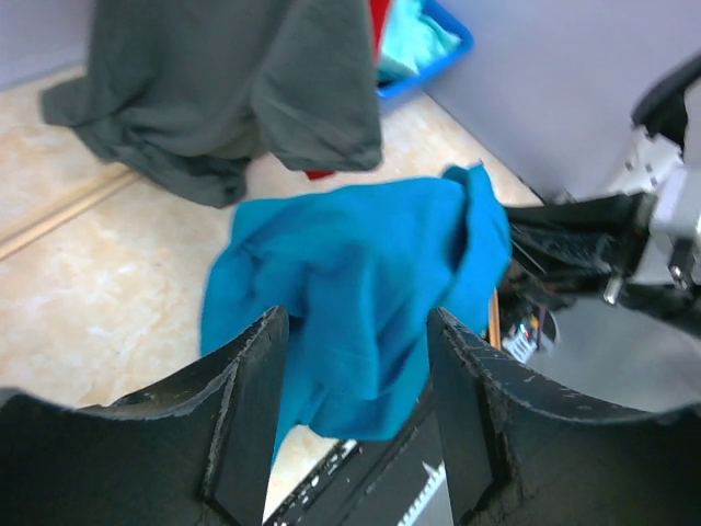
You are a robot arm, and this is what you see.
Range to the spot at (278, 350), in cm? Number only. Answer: 13
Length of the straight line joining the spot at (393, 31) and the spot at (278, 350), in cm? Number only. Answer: 68
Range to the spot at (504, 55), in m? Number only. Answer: 0.78
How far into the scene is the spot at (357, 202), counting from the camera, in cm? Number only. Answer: 21
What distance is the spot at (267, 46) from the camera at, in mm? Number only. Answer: 419
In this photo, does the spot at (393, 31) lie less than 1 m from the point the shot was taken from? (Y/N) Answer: Y
